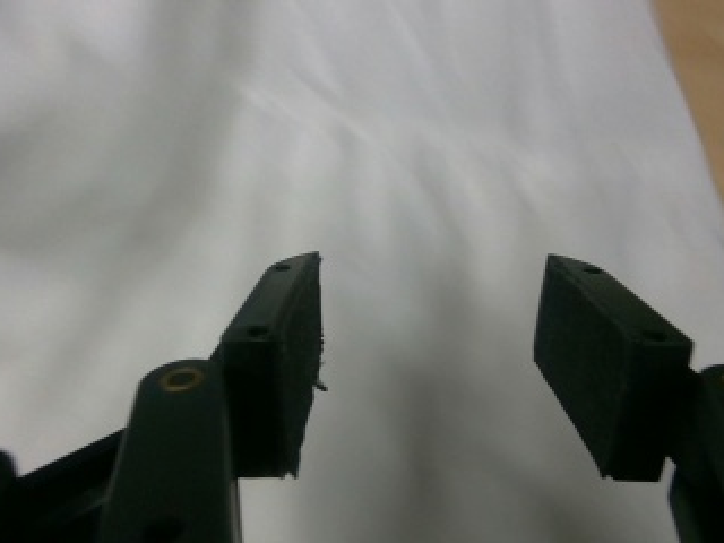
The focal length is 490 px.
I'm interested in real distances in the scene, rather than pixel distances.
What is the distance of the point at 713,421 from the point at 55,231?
208 mm

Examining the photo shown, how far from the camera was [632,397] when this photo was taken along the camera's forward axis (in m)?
0.071

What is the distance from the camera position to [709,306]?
16.8cm

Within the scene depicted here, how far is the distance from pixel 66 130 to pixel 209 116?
0.060 meters

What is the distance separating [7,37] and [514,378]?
0.282 metres

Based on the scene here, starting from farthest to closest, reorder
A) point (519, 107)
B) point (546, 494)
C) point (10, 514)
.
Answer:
point (519, 107), point (546, 494), point (10, 514)

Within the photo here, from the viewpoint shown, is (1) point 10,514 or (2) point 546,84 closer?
(1) point 10,514

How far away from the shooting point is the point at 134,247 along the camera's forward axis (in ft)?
0.609

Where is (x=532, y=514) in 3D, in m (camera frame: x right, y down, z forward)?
(0.049, 0.070, 0.138)

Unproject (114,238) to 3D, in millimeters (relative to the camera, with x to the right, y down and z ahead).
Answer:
(-93, -12, 187)

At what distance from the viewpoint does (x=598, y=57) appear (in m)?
0.233

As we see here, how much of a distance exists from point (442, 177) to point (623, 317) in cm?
13.2

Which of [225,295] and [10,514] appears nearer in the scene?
[10,514]

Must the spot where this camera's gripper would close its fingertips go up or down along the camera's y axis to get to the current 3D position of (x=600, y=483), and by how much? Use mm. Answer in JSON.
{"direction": "down", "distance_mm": 54}

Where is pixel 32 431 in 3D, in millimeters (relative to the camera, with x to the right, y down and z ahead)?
(-102, 50, 155)

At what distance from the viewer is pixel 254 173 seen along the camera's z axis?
0.201 m

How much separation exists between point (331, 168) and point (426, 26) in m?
0.104

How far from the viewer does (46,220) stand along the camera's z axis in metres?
0.191

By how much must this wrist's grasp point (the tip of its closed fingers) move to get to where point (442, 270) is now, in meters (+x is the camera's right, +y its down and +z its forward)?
(0.016, -0.009, 0.066)

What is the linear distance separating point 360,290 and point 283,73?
11.9cm

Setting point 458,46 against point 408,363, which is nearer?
point 408,363

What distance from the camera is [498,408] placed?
154 mm

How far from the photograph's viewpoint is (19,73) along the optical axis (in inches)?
9.14

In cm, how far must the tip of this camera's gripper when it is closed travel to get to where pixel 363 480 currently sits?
6.3

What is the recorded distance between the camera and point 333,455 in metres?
0.148

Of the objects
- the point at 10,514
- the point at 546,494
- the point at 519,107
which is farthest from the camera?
the point at 519,107

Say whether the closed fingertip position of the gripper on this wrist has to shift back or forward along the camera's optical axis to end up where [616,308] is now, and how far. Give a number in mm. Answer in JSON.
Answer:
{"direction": "back", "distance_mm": 34}
